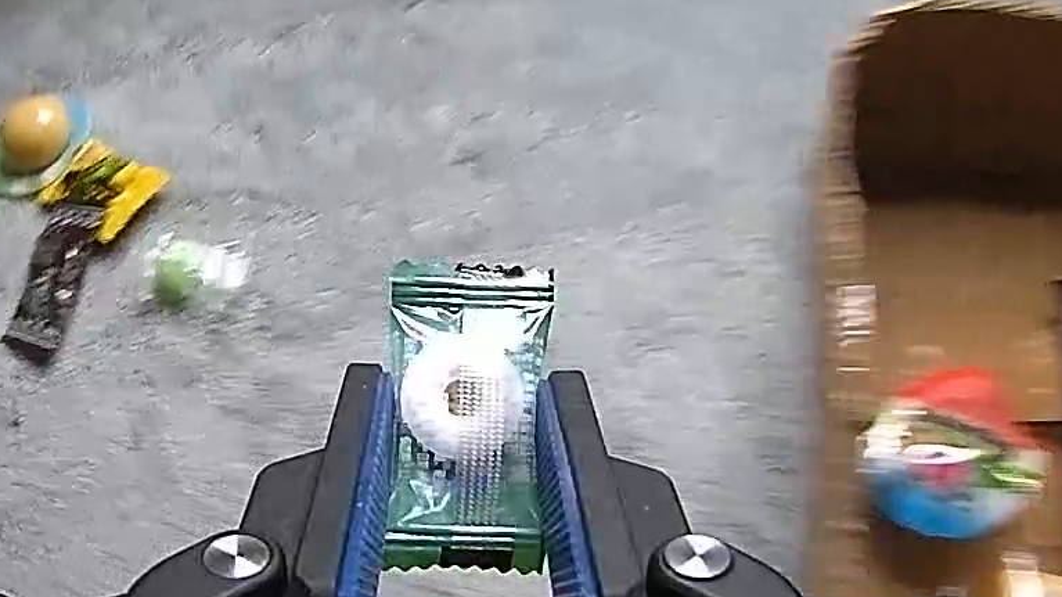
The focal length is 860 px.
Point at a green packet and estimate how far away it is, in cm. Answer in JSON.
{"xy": [467, 330], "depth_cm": 12.4}
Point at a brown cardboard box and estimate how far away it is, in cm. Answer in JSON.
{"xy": [1005, 148], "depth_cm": 20.9}
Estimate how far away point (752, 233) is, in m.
0.227
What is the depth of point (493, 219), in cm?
24.1
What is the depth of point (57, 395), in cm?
23.0
